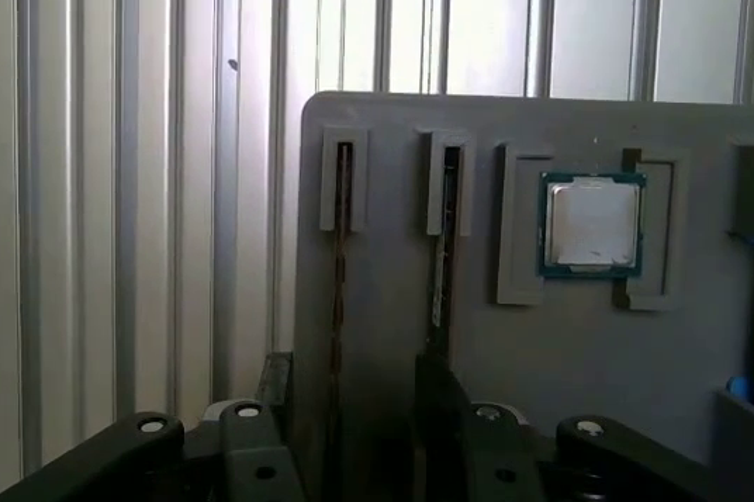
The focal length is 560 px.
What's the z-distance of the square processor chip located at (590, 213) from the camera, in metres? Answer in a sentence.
The distance between the lens and the square processor chip located at (590, 213) is 0.194 metres.
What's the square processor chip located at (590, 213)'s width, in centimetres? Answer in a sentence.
In reality, the square processor chip located at (590, 213) is 3.5 centimetres wide.
